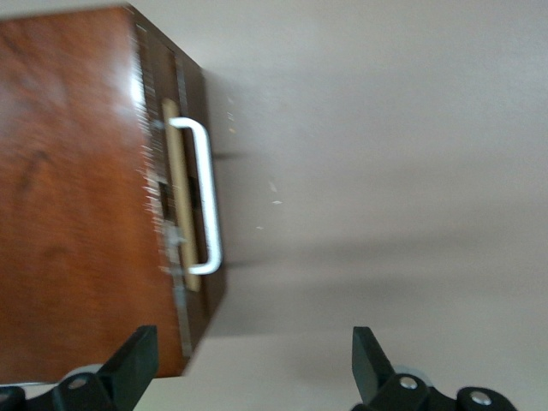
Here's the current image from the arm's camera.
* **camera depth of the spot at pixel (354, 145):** 48.6 centimetres
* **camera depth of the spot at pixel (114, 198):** 30.0 centimetres
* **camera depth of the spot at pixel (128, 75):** 28.1 centimetres
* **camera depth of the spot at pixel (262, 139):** 49.1 centimetres
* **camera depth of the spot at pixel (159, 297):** 31.3 centimetres
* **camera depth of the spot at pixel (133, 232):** 30.4 centimetres
